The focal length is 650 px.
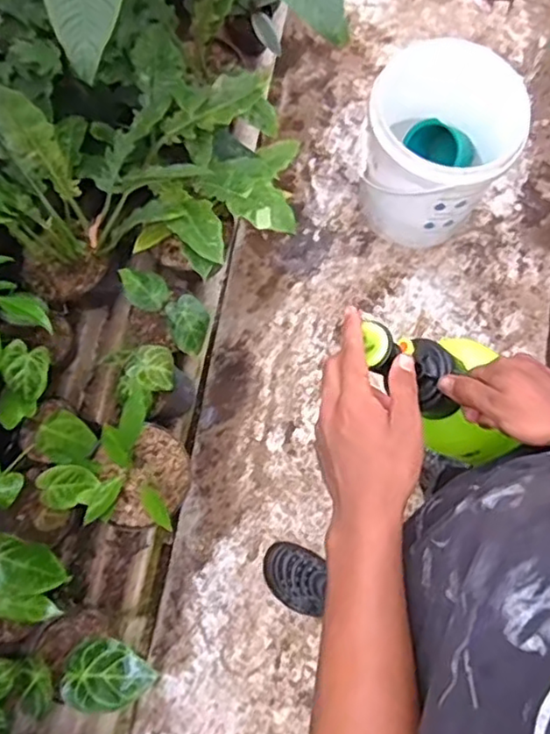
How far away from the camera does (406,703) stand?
38.7 centimetres

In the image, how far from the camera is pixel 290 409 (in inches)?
57.66

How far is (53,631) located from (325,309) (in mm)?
873

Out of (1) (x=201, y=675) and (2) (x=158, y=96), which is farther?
(1) (x=201, y=675)

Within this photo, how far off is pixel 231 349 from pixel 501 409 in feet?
3.330

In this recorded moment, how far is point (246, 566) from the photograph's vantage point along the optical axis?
139.2 cm

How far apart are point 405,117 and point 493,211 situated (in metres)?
0.341

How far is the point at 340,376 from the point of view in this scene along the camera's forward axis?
1.672 ft

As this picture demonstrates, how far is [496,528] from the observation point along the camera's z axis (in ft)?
1.361

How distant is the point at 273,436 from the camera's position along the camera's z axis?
1454 mm

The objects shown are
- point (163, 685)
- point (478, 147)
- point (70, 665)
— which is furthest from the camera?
point (478, 147)

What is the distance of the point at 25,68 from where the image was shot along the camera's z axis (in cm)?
110.5

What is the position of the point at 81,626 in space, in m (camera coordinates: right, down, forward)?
(-0.319, 0.429, 1.101)

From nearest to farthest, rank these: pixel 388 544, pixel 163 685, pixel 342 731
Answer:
pixel 342 731 < pixel 388 544 < pixel 163 685

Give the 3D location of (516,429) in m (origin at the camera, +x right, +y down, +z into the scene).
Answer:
(0.206, 0.053, 0.547)

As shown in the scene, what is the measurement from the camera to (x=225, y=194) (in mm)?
1031

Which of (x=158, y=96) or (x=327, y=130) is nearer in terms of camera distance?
(x=158, y=96)

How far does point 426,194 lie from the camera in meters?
1.313

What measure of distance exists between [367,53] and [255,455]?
112.7cm

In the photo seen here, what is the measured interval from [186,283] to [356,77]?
0.862 meters

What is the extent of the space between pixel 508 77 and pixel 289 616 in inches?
47.87

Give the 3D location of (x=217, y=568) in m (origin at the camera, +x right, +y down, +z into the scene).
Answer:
(-0.121, 0.427, 1.395)

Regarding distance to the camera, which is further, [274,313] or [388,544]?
[274,313]
